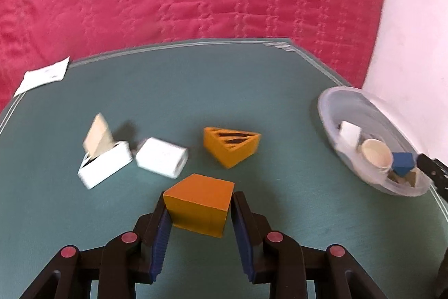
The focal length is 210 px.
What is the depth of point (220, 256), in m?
0.154
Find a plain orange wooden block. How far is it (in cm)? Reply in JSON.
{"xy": [198, 201], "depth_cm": 9.8}
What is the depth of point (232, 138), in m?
0.210
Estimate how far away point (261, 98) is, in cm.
31.6
